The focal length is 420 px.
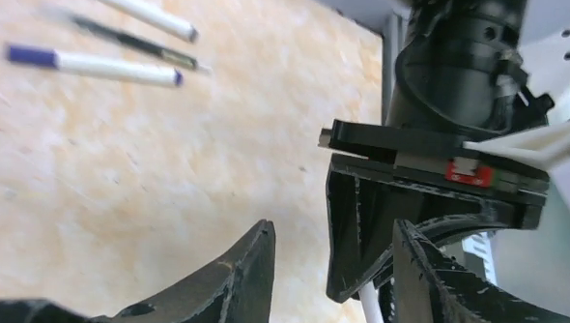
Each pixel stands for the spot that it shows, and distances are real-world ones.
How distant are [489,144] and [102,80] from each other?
0.30 meters

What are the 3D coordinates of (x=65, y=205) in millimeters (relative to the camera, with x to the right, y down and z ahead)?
(-141, 29, 287)

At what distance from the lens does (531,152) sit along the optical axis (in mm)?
140

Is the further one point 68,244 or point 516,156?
point 68,244

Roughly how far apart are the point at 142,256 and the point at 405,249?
0.22 m

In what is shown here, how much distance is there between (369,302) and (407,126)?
10.3 cm

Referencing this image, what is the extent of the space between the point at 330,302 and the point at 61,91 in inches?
10.21

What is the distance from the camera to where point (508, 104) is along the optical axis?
7.58 inches

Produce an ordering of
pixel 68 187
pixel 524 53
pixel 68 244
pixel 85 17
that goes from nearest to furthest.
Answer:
1. pixel 68 244
2. pixel 68 187
3. pixel 524 53
4. pixel 85 17

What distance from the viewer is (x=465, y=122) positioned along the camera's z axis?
0.18m

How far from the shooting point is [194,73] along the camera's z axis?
1.310ft

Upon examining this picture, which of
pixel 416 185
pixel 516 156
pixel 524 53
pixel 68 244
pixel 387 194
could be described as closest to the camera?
pixel 516 156

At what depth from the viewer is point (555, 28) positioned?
0.60 m

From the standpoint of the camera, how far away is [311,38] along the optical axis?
0.51m

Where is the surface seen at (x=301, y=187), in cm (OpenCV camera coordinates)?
(1.6, 2.3, 37.5)

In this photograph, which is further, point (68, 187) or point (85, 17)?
point (85, 17)

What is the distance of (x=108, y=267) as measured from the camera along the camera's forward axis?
275 millimetres

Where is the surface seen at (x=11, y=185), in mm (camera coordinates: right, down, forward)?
(-171, 15, 282)

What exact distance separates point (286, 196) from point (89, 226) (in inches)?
5.90

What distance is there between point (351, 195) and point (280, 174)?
14.5 cm

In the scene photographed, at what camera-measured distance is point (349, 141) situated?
8.26 inches

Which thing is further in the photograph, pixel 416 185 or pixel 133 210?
pixel 133 210

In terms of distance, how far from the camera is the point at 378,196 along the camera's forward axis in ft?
0.72
